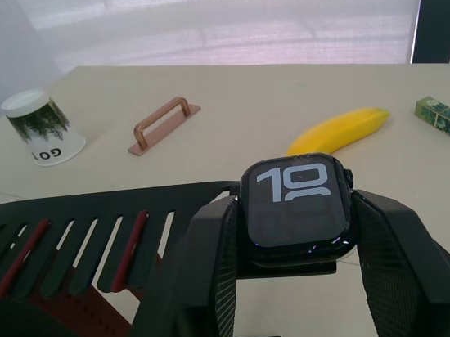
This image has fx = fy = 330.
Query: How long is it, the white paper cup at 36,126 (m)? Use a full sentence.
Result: At full length, the white paper cup at 36,126 measures close to 0.111 m.
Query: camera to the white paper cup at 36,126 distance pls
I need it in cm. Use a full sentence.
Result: The estimated depth of the white paper cup at 36,126 from the camera is 44.4 cm.
